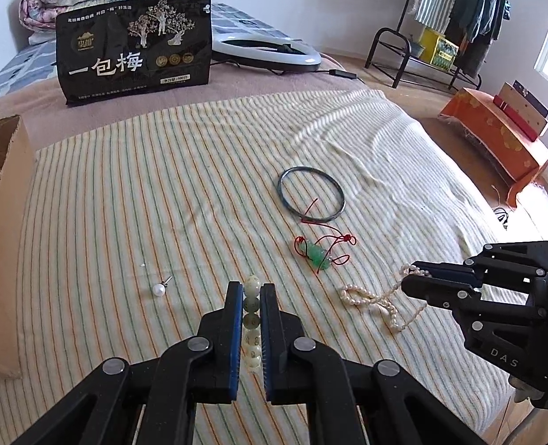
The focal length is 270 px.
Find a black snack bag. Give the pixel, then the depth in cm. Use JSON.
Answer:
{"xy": [135, 48], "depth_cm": 29.3}

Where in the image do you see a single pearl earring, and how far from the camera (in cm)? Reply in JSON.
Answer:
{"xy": [159, 290], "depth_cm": 17.2}

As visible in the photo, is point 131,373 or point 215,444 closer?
point 131,373

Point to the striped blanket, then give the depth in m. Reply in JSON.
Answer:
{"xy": [159, 190], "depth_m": 0.231}

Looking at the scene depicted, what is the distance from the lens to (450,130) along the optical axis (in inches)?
54.70

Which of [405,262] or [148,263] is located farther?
[405,262]

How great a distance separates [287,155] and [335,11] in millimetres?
1912

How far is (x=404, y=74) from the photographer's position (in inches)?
73.65

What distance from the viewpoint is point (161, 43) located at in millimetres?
306

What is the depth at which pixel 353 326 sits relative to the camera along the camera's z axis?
191mm

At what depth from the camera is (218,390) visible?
0.064 meters

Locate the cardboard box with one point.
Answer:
[0,252]

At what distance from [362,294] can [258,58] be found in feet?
1.381

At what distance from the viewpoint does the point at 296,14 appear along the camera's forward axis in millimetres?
1436

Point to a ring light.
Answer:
(268, 48)

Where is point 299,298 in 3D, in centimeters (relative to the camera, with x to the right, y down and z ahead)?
(2.0, 5.6, 19.8)

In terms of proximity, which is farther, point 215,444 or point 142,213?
point 142,213

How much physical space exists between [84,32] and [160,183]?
27.3 centimetres

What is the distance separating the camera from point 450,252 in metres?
0.261

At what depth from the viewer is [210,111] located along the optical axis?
322 millimetres

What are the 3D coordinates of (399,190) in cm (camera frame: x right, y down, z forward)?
(15.4, -3.9, 30.7)

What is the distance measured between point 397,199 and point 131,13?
0.430 meters
